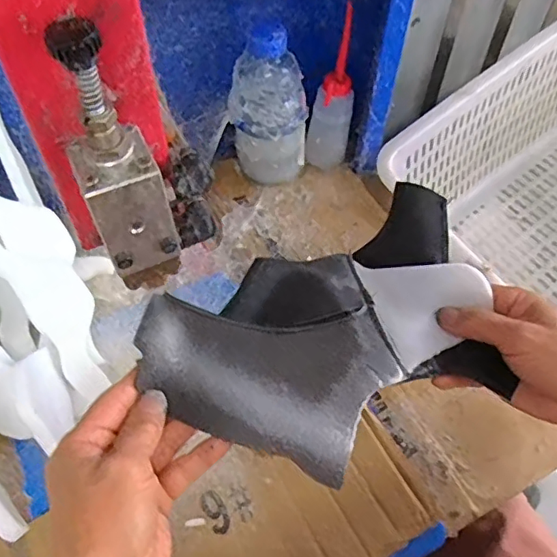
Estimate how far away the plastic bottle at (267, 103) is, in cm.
62.0
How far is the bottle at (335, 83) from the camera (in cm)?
62.7
